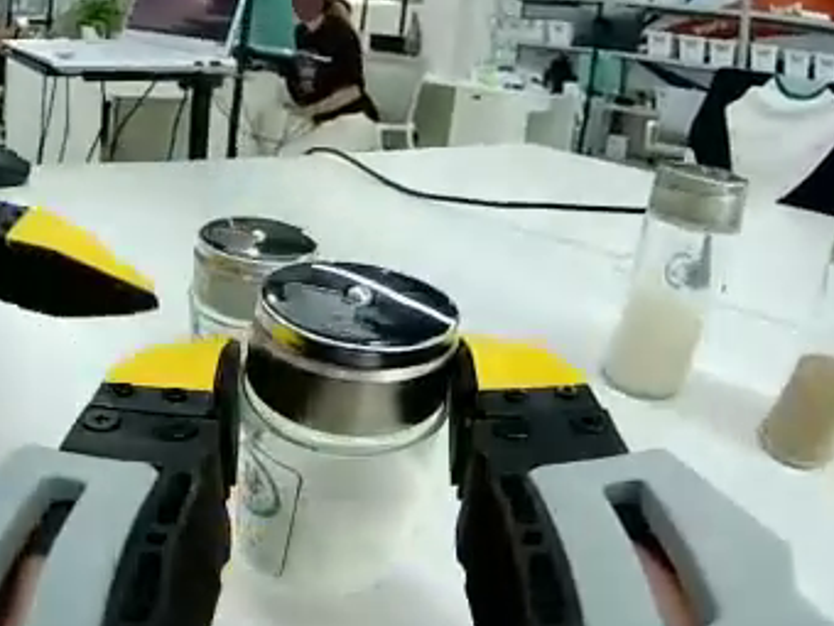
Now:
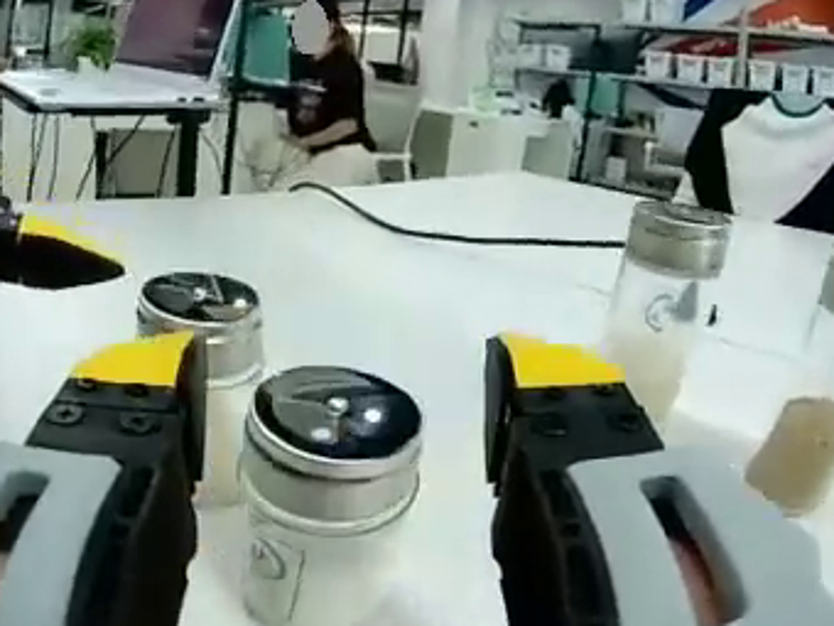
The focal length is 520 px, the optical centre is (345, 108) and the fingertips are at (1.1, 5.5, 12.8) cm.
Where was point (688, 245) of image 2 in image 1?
[710, 200]
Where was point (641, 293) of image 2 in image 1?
[662, 250]
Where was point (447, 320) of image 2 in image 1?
[467, 277]
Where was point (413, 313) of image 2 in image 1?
[433, 269]
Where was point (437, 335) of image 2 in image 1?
[458, 289]
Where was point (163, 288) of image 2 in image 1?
[222, 232]
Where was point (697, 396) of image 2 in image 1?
[713, 354]
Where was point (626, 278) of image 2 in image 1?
[648, 235]
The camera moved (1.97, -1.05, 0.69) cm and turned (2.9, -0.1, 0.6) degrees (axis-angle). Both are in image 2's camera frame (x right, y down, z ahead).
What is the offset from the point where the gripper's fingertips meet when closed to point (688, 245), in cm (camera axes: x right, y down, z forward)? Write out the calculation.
Match in image 1: (710, 200)
Lens distortion: too large to triangulate
Depth ≈ 18.8 cm
Right of the camera ≈ 15.2 cm
Down from the camera ≈ 6.1 cm
From the fingertips = (right, down, depth) - fingertips = (15.2, 6.1, 18.8) - (1.1, 5.5, 12.8) = (14.1, 0.6, 6.0) cm
Is that point where the fingertips would close? no
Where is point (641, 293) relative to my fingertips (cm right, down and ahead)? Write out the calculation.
Match in image 1: (662, 250)
Lens distortion: too large to triangulate
Depth ≈ 20.2 cm
Right of the camera ≈ 13.7 cm
Down from the camera ≈ 8.6 cm
From the fingertips = (right, down, depth) - fingertips = (13.7, 8.6, 20.2) - (1.1, 5.5, 12.8) = (12.6, 3.1, 7.4) cm
Is that point where the fingertips would close? no
